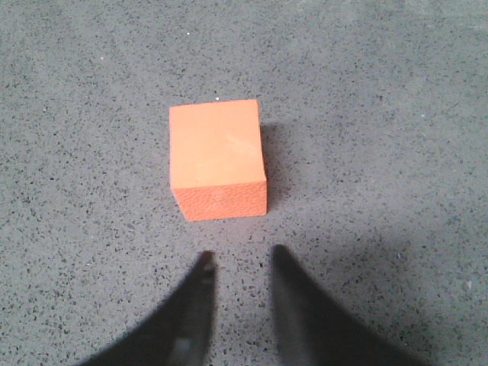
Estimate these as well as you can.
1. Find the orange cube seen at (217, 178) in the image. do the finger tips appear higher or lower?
lower
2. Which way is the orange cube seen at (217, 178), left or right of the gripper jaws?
left
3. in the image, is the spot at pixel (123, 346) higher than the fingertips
no
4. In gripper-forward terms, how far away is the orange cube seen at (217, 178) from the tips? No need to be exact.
approximately 11cm
